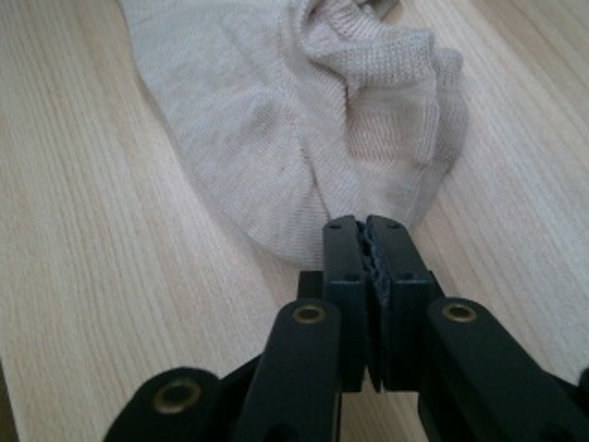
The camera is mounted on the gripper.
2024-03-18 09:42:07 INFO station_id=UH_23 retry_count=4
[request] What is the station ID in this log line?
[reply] The station ID is UH_23.
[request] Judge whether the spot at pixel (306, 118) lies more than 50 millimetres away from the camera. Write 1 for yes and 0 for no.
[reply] 1
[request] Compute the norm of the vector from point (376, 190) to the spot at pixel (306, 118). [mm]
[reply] 26 millimetres
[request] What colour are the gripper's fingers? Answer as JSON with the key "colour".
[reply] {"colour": "black"}
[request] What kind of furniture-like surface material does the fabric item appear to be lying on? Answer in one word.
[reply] Wood
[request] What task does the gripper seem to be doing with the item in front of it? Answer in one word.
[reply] Grasping
